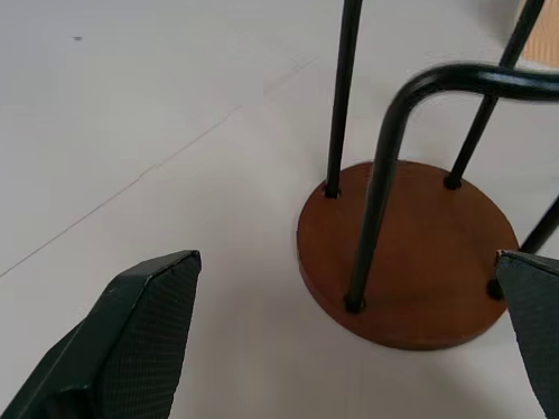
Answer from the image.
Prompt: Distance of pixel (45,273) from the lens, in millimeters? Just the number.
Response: 213

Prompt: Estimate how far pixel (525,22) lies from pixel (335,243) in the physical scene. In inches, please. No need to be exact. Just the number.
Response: 5

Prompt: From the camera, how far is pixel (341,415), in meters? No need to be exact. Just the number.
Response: 0.16

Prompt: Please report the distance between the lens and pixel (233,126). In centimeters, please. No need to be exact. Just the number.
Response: 28

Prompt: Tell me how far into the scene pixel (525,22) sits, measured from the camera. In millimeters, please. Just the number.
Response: 158

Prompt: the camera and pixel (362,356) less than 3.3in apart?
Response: No.

